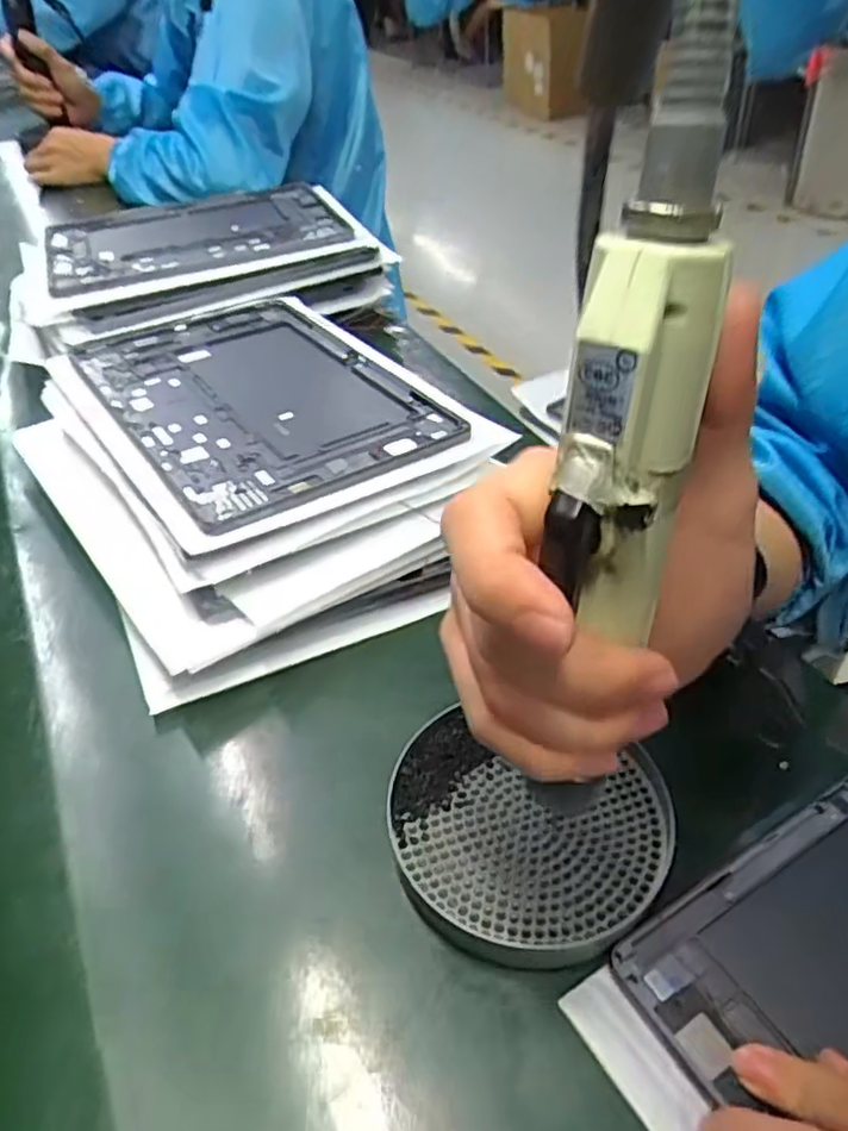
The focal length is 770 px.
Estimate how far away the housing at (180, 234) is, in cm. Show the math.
Opposite edges: (47, 267), (350, 225)
Actual size ≈ 27.6 cm
Size in pixels = √((350 - 47)² + (267 - 225)²) = 306 px
Distance = focal length × actual size / size in pixels = 770 × 27.6 / 306 = 69.5 cm
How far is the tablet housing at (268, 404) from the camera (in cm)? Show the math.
Opposite edges: (70, 356), (470, 427)
Actual size ≈ 26.8 cm
Size in pixels = √((470 - 70)² + (427 - 356)²) = 406 px
Distance = focal length × actual size / size in pixels = 770 × 26.8 / 406 = 50.8 cm
